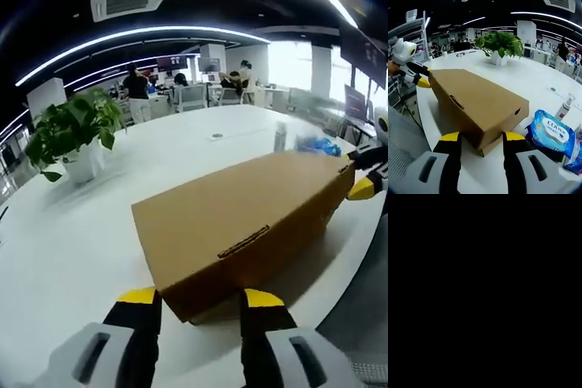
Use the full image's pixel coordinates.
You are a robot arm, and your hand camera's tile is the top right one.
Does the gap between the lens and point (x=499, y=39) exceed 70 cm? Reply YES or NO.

NO

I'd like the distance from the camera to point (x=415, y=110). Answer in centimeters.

121.1 cm

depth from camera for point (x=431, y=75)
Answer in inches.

8.3 in

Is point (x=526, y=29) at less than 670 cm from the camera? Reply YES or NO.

YES

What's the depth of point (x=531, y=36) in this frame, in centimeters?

367.4 cm

